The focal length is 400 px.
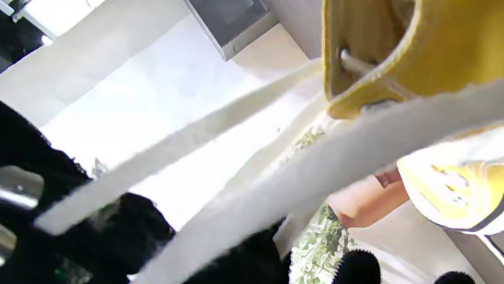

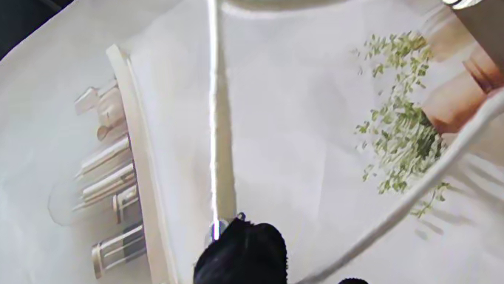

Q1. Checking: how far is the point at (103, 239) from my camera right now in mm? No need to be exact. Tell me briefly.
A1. About 684 mm from the camera.

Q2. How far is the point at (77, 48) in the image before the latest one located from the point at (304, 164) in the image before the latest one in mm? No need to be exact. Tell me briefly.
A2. Just about 857 mm.

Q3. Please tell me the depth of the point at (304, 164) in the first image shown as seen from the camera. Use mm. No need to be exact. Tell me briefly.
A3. Roughly 85 mm.

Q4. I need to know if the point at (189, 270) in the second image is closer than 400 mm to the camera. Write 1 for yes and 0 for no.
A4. 0

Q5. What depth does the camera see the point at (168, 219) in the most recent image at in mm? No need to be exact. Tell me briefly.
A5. 641 mm from the camera.

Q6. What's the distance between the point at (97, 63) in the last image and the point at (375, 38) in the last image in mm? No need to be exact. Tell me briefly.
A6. 557 mm or so.

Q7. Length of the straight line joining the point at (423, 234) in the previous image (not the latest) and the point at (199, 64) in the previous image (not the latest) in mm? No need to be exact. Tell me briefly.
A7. Estimated: 488 mm.

